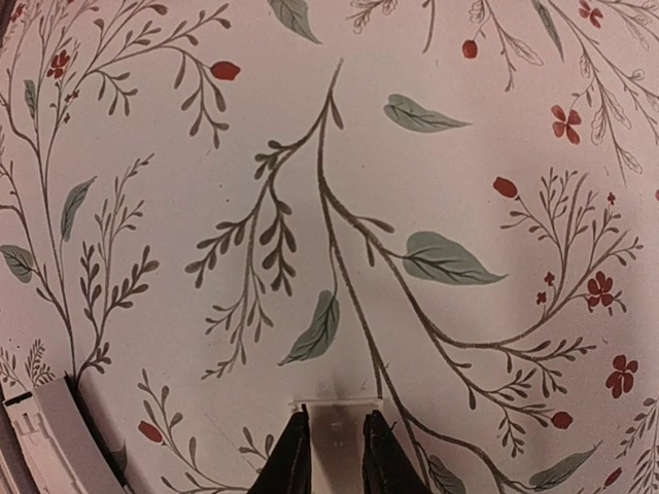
i need the depth for point x=549, y=199
9.7 centimeters
If I'm looking through this camera, how far away is point x=331, y=374?
10.1 centimeters
As seen in the photo, which lies farther from the camera: point x=66, y=34 or point x=527, y=363?
Point x=66, y=34
How far away from the viewer does point x=332, y=238 sit?
10.2 centimeters
Distance of point x=35, y=188 from the lens?
11.4 centimeters
Give me the range from the camera to point x=582, y=141.
9.7 centimeters
